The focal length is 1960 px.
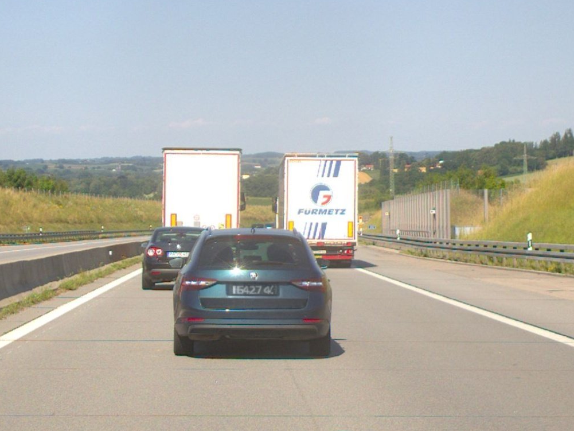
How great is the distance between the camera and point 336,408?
16.2 m

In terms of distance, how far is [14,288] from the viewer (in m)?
34.3

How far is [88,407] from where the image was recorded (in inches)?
637

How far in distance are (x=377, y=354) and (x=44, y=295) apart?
15560 mm

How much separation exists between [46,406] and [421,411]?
10.2 ft

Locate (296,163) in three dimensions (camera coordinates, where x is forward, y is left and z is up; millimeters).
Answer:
(67580, -308, 1781)

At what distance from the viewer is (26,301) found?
1372 inches

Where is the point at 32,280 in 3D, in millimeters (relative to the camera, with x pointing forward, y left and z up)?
(37244, 4834, -1232)

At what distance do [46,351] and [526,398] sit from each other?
752 cm

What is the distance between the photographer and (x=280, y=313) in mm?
20173

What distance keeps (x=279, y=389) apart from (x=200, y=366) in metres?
3.07

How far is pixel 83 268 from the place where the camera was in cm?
4815

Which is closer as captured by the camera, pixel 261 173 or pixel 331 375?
pixel 331 375

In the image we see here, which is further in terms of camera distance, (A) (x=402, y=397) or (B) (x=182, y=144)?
(B) (x=182, y=144)

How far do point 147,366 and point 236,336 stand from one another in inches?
48.2

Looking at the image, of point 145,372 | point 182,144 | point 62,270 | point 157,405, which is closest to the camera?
point 157,405

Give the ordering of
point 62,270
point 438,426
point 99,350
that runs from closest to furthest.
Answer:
point 438,426
point 99,350
point 62,270

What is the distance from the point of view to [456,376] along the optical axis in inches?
776

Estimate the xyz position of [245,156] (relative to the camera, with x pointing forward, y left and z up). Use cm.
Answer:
(6373, 133, 189)

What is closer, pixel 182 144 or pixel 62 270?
pixel 62 270

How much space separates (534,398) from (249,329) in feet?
12.3

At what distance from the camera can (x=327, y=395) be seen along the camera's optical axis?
17560 mm

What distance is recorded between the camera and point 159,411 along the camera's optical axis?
15771 mm
